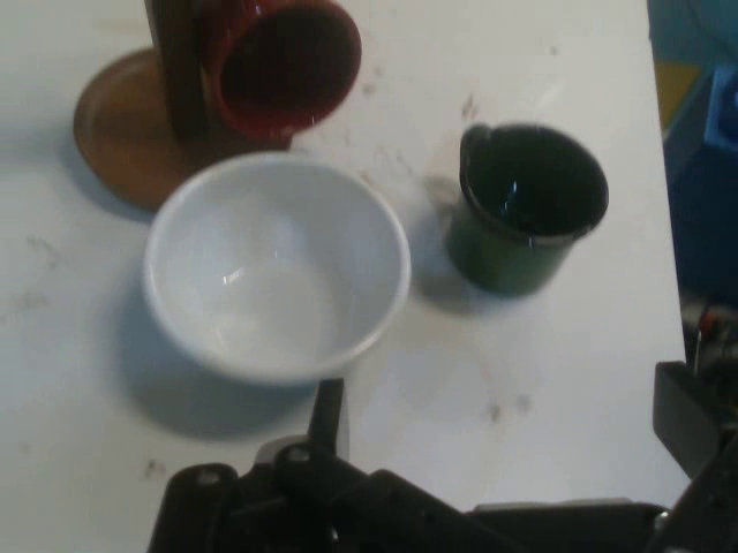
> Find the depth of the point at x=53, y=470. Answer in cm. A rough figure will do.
Depth: 38 centimetres.
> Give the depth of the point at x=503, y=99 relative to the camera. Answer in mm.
I'd estimate 562 millimetres.
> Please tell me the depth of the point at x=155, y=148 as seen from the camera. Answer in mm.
Somewhere near 480 millimetres.
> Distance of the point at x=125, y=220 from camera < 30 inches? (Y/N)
Y
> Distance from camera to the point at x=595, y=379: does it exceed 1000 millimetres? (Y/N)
N
